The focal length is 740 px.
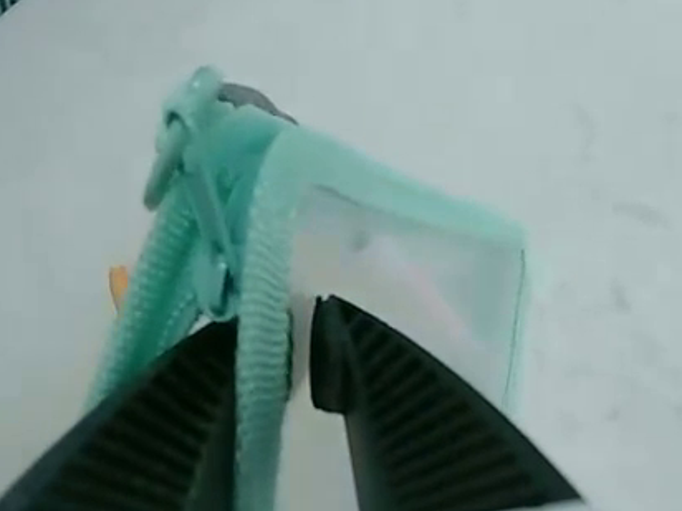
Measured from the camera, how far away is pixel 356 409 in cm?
11.5

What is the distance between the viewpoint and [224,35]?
0.351 meters

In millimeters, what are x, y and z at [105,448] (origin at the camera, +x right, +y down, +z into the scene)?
(-29, 24, 95)

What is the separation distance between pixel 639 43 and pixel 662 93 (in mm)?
20

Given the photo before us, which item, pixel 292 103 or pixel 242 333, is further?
pixel 292 103

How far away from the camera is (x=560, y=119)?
10.86 inches

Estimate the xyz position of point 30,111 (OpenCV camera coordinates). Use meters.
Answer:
(-0.172, -0.080, 0.414)

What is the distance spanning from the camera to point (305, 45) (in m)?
0.330

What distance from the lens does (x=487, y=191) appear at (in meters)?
0.289

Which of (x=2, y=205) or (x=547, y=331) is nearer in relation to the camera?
(x=547, y=331)

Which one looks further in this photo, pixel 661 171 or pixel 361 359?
pixel 661 171

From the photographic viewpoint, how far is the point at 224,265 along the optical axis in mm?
124

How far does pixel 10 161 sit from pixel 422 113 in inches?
9.79

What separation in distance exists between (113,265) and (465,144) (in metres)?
0.194

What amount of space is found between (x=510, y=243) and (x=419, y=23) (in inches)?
3.91

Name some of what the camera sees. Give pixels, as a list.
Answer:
- pouch (391,268)

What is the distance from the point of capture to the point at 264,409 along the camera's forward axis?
11.7 centimetres

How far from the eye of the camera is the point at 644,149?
10.32 inches
